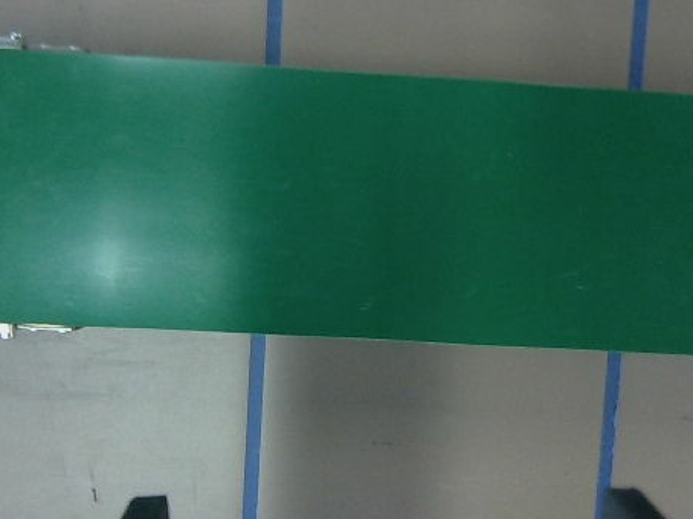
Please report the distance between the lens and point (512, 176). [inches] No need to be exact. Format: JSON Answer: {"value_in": 16}
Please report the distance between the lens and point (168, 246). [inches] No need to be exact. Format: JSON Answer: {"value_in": 15}
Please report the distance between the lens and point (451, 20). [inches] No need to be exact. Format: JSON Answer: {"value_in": 18}
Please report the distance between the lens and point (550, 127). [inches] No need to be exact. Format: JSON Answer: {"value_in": 16}
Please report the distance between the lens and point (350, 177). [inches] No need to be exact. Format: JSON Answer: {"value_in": 16}
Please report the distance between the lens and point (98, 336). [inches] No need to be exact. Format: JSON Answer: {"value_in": 18}
